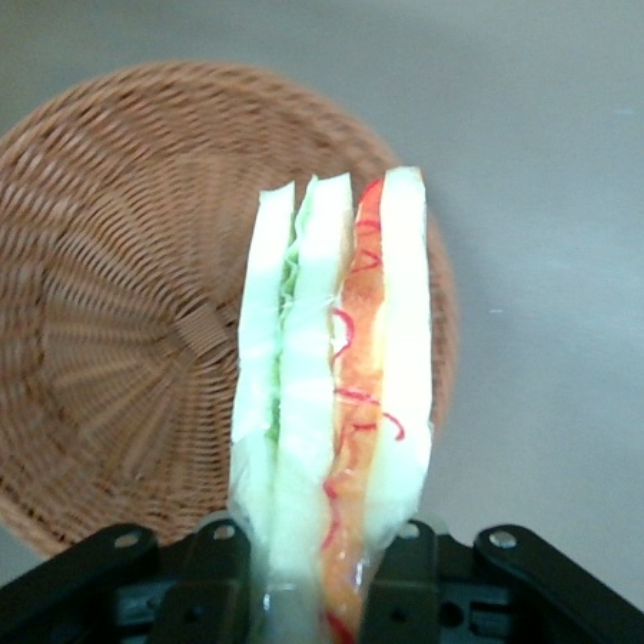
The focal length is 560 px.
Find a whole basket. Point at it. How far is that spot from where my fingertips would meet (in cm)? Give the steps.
Where the fingertips would meet: at (333, 485), depth ≈ 16.3 cm
Whole basket: at (86, 282), depth ≈ 33.8 cm
Forward = object depth - fingertip depth = 33.8 - 16.3 = 17.5 cm
Right of the fingertips ≈ -16.4 cm
Down from the fingertips ≈ -6.8 cm
Distance = √(forward² + right² + down²) = √(17.5² + (-16.4)² + (-6.8)²) = 24.9 cm
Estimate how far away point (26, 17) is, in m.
0.353
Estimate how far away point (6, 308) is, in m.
0.330
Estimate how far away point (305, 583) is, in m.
0.104
